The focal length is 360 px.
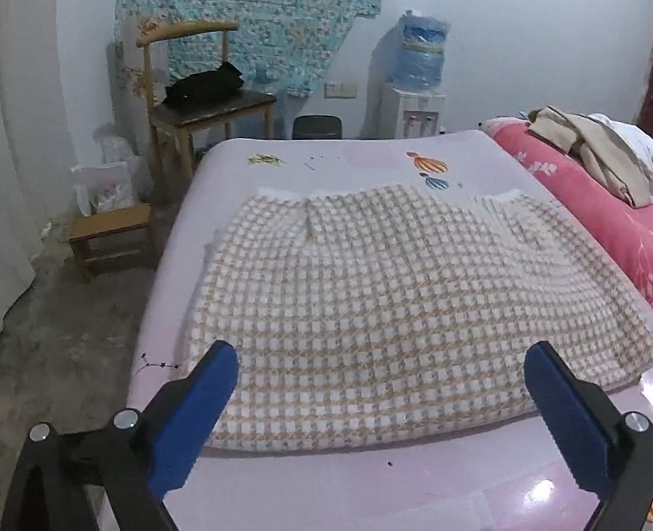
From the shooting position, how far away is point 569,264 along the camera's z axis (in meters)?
0.325

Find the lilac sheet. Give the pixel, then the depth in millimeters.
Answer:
(354, 508), 191 millimeters

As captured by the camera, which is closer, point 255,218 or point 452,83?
point 255,218

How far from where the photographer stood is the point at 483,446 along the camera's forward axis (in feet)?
0.721

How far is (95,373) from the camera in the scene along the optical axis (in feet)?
2.458

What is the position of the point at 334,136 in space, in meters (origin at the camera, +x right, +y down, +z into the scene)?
(0.023, -0.554, 1.472)

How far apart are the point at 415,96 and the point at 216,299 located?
1.532 metres

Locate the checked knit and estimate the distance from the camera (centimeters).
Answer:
(406, 305), 26.6 centimeters

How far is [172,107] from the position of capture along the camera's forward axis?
3.558 ft

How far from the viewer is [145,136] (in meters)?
1.445

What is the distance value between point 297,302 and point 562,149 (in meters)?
0.626

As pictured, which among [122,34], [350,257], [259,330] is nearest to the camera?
[259,330]

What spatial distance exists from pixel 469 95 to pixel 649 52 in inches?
65.71

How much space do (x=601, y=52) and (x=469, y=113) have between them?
1121 millimetres

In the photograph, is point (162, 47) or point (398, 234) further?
point (162, 47)

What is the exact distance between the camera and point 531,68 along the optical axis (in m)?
1.565

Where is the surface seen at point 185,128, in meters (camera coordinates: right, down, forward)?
(-0.442, -0.406, 0.969)

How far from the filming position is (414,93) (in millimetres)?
1474

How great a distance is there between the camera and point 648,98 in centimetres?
160.6
